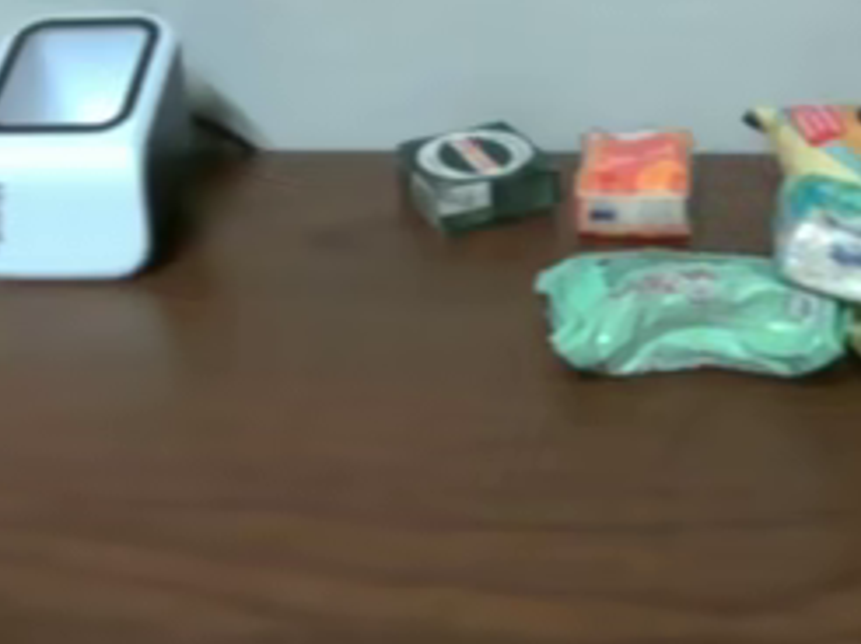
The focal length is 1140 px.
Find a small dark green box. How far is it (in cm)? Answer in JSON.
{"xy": [481, 173], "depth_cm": 52.1}
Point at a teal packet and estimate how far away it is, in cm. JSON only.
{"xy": [652, 309], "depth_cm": 41.1}
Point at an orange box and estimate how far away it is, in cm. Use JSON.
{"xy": [635, 166], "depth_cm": 50.6}
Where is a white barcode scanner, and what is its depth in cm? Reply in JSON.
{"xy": [75, 141], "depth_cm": 47.9}
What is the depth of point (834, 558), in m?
0.34
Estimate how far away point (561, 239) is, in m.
0.52
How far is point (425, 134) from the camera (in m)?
0.61
